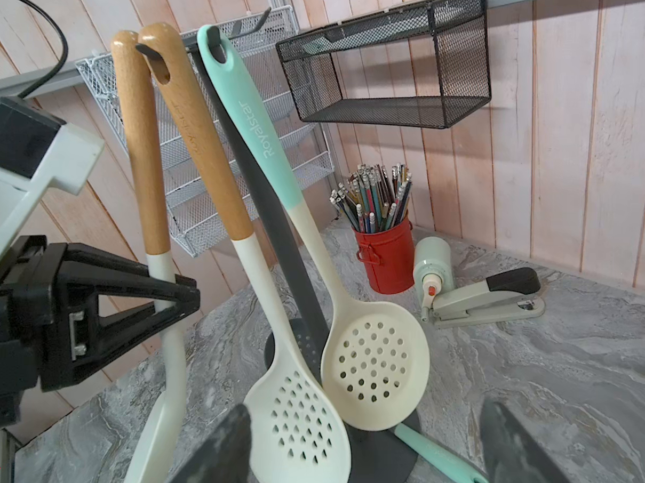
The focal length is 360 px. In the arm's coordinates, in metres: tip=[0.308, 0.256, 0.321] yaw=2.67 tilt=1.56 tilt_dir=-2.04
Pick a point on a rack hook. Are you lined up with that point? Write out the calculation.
Rack hook: pixel (144, 49)
Spot straight below the gripper: below the image
Gap right in the image ≈ -0.100 m
Gap up in the image ≈ 0.148 m
Image right, in the arm's axes = (cos(yaw), sin(yaw)) = (cos(2.67), sin(2.67)) = (-0.891, 0.454)
Image up, in the arm's axes = (-sin(yaw), cos(yaw)) = (-0.454, -0.891)
Move = gap right · image right + gap up · image up = -0.100 · (-0.891, 0.454) + 0.148 · (-0.454, -0.891) = (0.022, -0.177) m
New position = tip + move = (0.308, 0.256) + (0.022, -0.177) = (0.330, 0.079) m
Distance to move = √(0.022² + (-0.177)²) = 0.178 m
Lined up (within 0.02 m)? 0.178 ≥ 0.02, so no
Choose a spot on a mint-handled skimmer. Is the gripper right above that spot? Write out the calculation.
Mint-handled skimmer: pixel (377, 364)
Spot straight below the gripper: below the image
Gap right in the image ≈ -0.039 m
Gap up in the image ≈ 0.175 m
Image right, in the arm's axes = (cos(yaw), sin(yaw)) = (cos(2.67), sin(2.67)) = (-0.891, 0.454)
Image up, in the arm's axes = (-sin(yaw), cos(yaw)) = (-0.454, -0.891)
Move = gap right · image right + gap up · image up = -0.039 · (-0.891, 0.454) + 0.175 · (-0.454, -0.891) = (-0.045, -0.174) m
New position = tip + move = (0.308, 0.256) + (-0.045, -0.174) = (0.263, 0.082) m
Distance to move = √((-0.045)² + (-0.174)²) = 0.180 m
Lined up (within 0.02 m)? 0.180 ≥ 0.02, so no
